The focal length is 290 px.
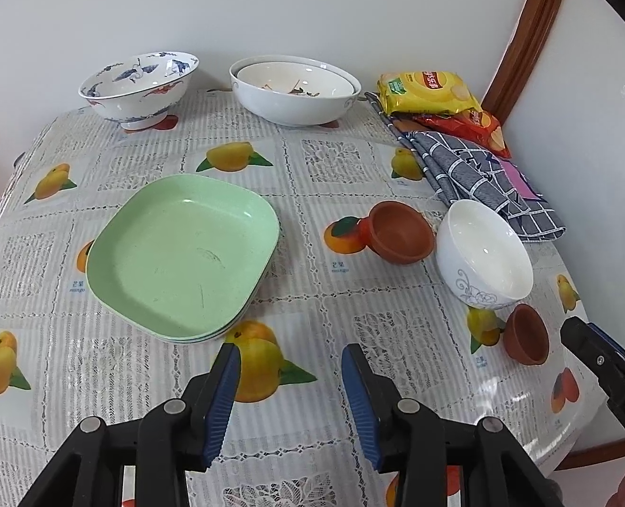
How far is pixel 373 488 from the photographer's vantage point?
162 mm

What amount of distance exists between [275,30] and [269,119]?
8.09 inches

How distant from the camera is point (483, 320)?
0.894 feet

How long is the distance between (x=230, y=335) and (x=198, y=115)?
337mm

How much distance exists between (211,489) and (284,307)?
0.155 m

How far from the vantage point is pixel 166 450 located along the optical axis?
52 mm

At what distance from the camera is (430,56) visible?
0.484 meters

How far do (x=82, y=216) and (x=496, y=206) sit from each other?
18.35 inches

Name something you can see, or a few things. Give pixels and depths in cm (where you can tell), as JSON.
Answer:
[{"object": "blue-patterned bowl", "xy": [139, 88]}, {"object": "white bowl", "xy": [483, 256], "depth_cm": 29.5}, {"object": "round table", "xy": [329, 161], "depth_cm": 36.1}, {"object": "folded checked cloth", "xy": [476, 176], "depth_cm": 32.2}]

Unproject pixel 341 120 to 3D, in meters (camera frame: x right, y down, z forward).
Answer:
(0.050, -0.220, 0.443)

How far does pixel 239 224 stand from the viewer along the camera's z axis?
251 millimetres

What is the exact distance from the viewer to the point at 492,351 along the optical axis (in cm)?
25.2

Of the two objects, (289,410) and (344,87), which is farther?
(344,87)

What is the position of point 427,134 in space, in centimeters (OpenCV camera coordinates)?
(17.1, -17.8, 38.4)

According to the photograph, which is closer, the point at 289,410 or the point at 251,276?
the point at 289,410

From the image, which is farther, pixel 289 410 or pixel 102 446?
pixel 289 410

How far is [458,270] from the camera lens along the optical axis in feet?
0.790

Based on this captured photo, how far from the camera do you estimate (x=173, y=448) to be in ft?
0.180
